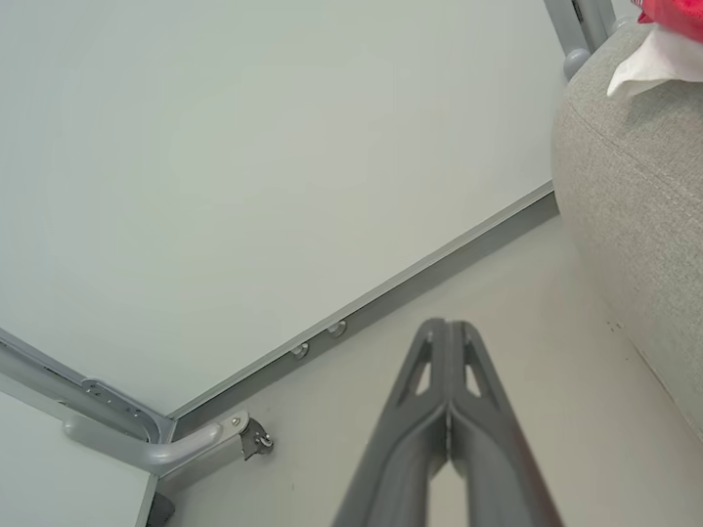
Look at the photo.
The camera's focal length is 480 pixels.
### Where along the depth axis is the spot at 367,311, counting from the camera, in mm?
The spot at 367,311 is at a depth of 941 mm.

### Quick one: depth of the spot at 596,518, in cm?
The spot at 596,518 has a depth from the camera of 44.1 cm.

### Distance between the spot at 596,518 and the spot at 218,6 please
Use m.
As the crow flies, the spot at 596,518 to the spot at 218,6 is 0.701 m.

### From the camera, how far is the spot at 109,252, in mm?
The spot at 109,252 is at a depth of 776 mm.

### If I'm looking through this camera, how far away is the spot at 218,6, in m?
The spot at 218,6 appears at a camera distance of 0.596 m.

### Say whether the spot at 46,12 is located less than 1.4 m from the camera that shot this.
Yep.

